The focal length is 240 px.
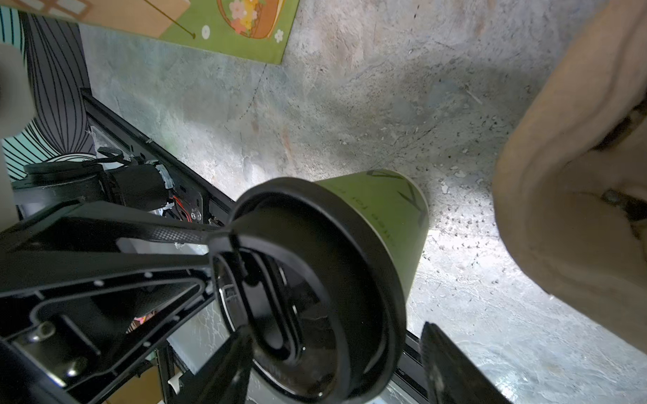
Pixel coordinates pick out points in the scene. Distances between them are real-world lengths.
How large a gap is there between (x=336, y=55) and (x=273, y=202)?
135mm

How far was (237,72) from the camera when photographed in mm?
236

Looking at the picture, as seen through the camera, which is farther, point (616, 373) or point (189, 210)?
point (189, 210)

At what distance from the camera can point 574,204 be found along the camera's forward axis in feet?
0.29

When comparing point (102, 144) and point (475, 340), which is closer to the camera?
point (475, 340)

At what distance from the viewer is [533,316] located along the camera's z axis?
0.14m

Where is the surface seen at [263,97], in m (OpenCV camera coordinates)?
(-0.054, -0.091, 0.226)

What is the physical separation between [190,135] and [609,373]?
42.0cm

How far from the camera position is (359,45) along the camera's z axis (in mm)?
162

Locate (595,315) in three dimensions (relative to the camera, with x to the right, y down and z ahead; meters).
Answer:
(0.089, 0.035, 0.073)

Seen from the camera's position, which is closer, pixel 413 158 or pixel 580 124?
pixel 580 124

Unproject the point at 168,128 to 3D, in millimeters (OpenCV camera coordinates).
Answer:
(-211, -94, 341)

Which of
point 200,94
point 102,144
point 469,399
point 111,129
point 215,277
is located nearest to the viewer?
point 469,399

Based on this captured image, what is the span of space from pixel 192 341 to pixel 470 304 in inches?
21.97

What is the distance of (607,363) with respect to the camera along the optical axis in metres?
0.13

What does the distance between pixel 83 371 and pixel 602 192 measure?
0.22 m

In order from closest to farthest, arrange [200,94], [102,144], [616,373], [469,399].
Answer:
[469,399] → [616,373] → [200,94] → [102,144]

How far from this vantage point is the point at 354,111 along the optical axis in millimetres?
177

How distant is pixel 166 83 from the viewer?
0.32m

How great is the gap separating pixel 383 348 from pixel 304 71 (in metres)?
0.19

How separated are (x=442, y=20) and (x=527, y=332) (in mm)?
189

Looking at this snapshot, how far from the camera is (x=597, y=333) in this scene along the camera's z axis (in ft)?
0.42

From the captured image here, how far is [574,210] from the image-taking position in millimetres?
87
